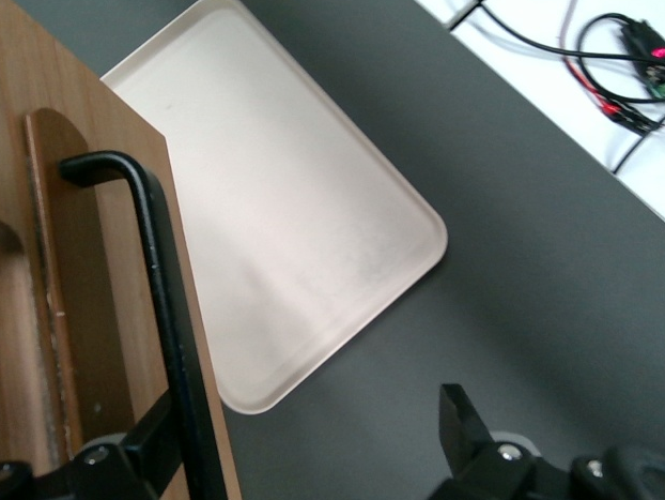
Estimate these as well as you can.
Not the pixel distance, the real one: how far is the handle seen at [169, 303] from the surface at [342, 442]? In m, please.

0.307 m

How far apart, point to point, are the surface at [625, 429] and the surface at [343, 323]? In m, please.

0.276 m

